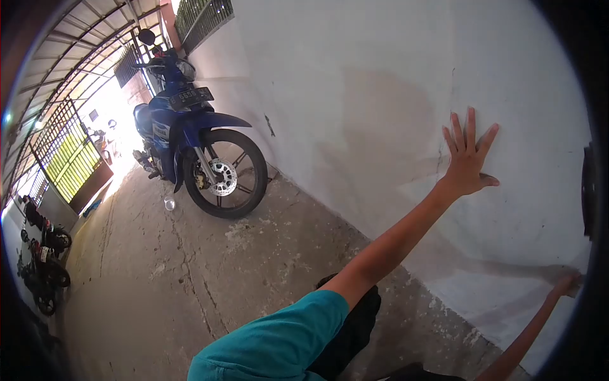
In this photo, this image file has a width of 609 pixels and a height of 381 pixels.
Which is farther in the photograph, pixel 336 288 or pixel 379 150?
pixel 379 150

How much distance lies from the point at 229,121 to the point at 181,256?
2.837 ft

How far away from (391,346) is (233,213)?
1.095m

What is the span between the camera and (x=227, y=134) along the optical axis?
3.309 ft

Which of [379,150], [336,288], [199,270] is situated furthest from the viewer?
[199,270]

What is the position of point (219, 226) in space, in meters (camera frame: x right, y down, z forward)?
(-0.500, 0.216, 1.136)

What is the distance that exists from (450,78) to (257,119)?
1042 millimetres

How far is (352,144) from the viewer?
0.567 metres

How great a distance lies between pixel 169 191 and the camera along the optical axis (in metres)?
1.546

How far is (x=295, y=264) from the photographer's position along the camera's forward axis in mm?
884

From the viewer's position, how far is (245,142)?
102.8 cm

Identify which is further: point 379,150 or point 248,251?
point 248,251

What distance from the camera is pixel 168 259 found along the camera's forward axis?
3.310 feet

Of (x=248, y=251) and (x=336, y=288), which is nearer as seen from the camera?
(x=336, y=288)

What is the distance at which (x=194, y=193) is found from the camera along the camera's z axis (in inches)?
43.57

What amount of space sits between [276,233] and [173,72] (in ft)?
3.729

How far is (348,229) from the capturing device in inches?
36.77

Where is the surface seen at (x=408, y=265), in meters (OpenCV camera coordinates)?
(0.477, 0.322, 0.714)

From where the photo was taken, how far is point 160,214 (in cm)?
133.7

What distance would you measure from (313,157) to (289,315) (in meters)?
0.703

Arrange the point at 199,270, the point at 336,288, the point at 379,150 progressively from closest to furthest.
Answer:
the point at 336,288 < the point at 379,150 < the point at 199,270

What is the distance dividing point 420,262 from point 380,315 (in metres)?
0.270

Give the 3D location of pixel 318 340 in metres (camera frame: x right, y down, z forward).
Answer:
(0.023, 0.181, 0.186)
